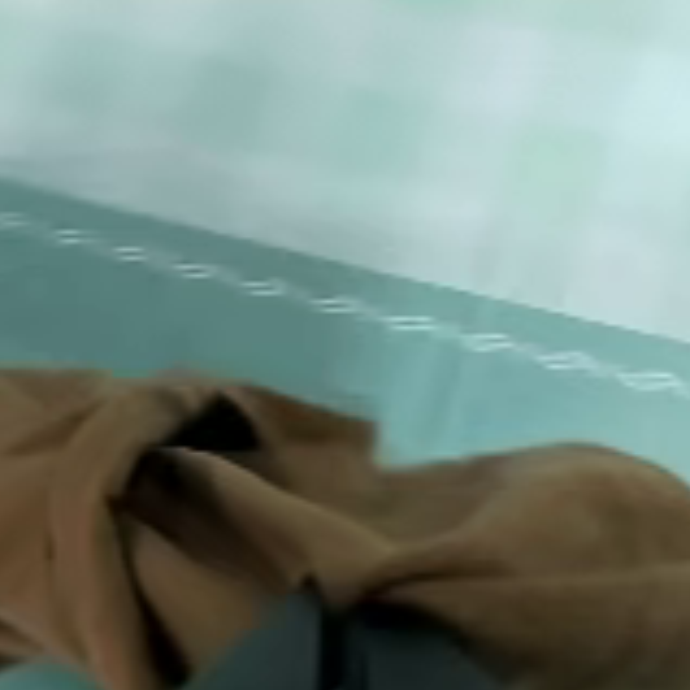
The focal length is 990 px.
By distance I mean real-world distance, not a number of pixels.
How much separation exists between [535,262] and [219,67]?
0.599 ft

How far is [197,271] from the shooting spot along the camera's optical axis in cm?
48.2

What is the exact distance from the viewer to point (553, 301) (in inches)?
17.47

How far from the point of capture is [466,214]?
45.8cm

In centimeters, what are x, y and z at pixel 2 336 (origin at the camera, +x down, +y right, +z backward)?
(-0.4, -17.2, -49.8)

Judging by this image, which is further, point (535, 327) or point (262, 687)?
point (535, 327)

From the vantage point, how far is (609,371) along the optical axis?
434 mm

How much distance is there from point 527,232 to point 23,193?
0.827 feet

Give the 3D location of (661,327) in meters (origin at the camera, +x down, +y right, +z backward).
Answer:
(-0.007, 0.136, -0.432)

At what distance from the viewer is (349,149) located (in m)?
0.47

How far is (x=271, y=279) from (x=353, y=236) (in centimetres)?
4.4

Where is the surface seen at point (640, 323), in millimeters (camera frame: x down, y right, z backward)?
(-9, 128, -434)

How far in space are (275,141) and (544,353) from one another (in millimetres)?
164

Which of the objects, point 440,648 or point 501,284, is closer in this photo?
point 440,648

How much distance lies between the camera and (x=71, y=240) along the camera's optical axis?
1.632 ft

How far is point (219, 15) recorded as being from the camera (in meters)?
0.50

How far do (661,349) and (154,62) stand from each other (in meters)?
0.28

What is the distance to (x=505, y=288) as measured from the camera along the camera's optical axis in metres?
0.45

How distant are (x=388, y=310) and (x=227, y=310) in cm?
7.8

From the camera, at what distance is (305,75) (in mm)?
484

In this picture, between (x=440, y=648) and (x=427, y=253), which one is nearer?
(x=440, y=648)
